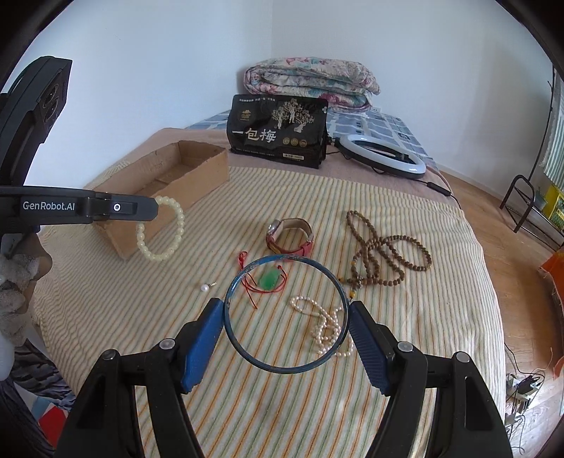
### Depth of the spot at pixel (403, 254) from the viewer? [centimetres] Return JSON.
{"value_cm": 27.4}

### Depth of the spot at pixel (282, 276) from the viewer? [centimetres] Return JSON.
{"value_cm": 24.7}

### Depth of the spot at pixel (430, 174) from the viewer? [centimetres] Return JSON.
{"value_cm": 48.7}

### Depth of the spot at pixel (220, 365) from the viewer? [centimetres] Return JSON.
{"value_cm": 17.3}

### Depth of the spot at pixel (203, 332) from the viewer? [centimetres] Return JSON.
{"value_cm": 7.9}

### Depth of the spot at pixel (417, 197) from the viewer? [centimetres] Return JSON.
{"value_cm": 38.1}

